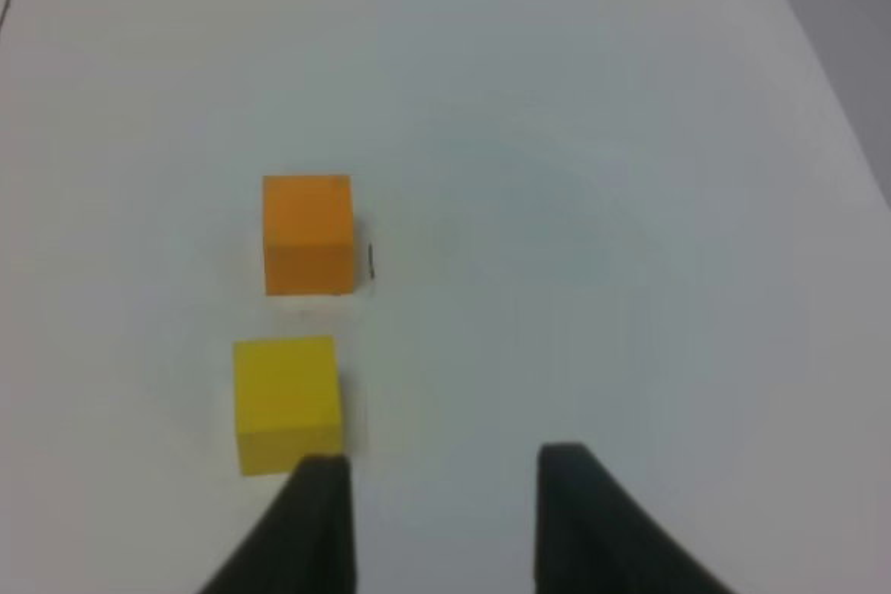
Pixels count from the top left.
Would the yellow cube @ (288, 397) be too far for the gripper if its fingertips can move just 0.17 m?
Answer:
yes
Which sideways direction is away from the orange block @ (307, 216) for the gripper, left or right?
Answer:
right
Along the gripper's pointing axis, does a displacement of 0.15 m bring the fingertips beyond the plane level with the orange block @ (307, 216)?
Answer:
no
